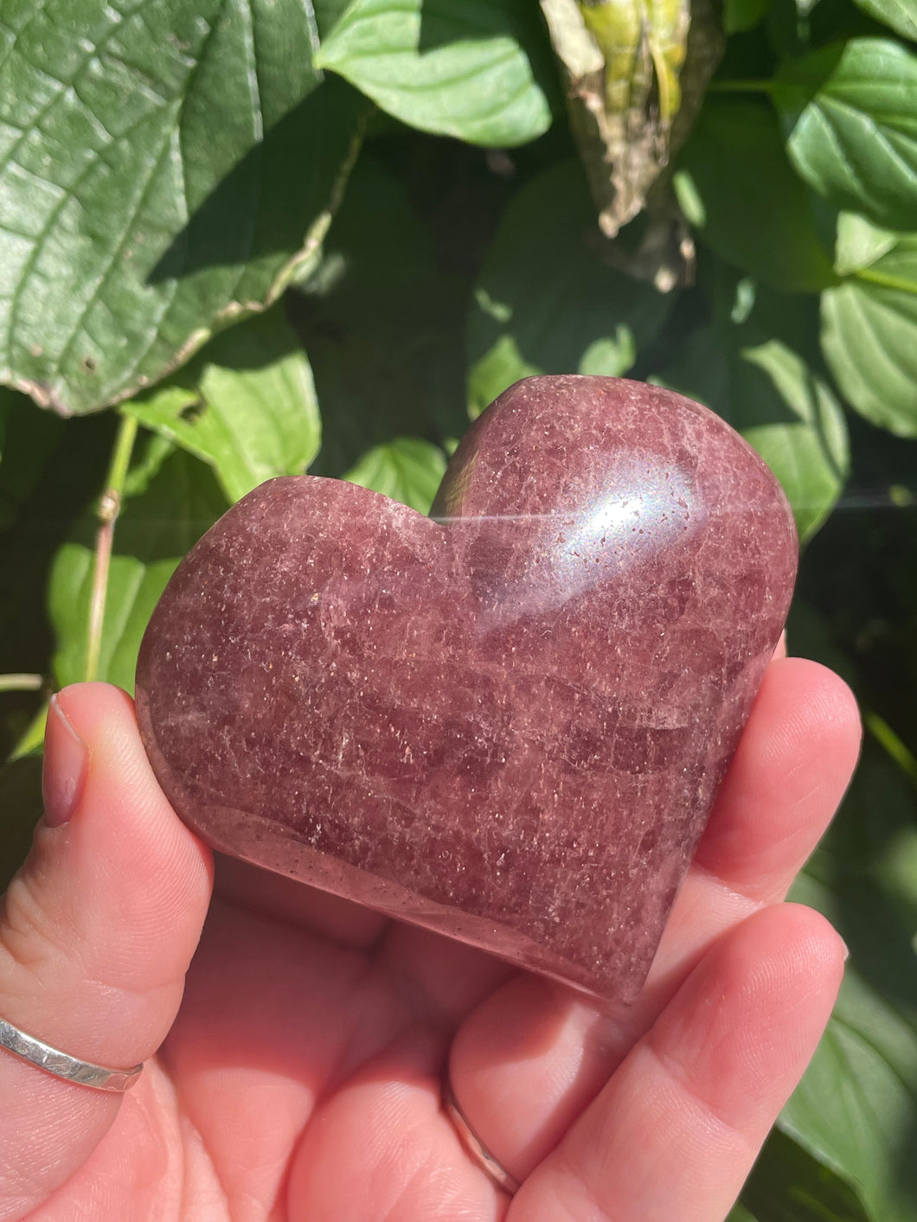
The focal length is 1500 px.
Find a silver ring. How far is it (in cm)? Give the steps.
Position in the image: (476, 1142)
Edges: (443, 1082), (511, 1195)
Span in pixels = √((511 - 443)² + (1195 - 1082)²) = 132 px
True span ≈ 1.6 cm
Depth = focal length · true span / span in pixels = 1500 · 1.6 / 132 = 18.2 cm
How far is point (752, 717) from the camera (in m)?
0.170
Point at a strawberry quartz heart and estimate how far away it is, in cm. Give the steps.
Position in the image: (484, 674)
Edges: (171, 796), (792, 547)
Span in pixels = √((792 - 171)² + (796 - 547)²) = 669 px
True span ≈ 7.0 cm
Depth = focal length · true span / span in pixels = 1500 · 7.0 / 669 = 15.7 cm
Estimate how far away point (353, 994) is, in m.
0.192
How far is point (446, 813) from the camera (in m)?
0.155
